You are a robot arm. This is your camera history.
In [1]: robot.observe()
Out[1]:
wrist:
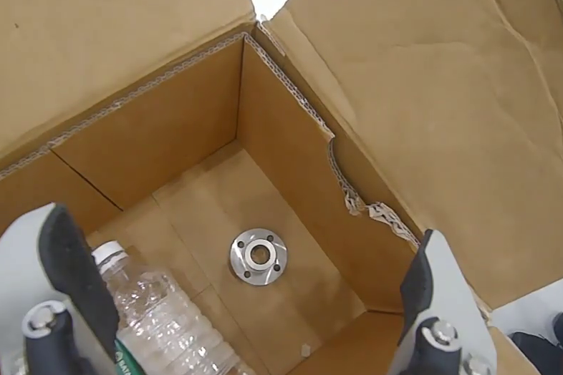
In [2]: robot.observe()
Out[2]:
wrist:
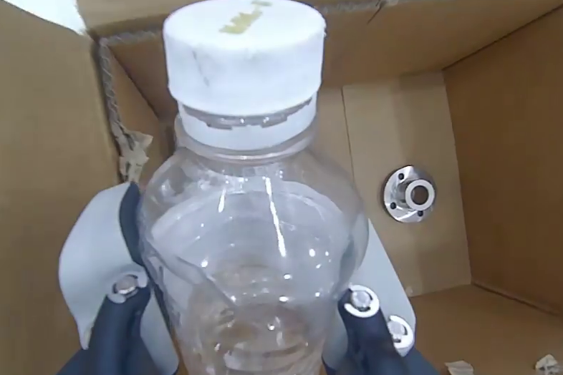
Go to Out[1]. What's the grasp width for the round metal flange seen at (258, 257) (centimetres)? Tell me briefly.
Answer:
It measures about 5.7 cm.
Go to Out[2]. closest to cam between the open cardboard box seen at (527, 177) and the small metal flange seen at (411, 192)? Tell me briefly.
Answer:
Going with the open cardboard box.
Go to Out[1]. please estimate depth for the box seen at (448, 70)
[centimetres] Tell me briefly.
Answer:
I'd estimate 18.2 cm.
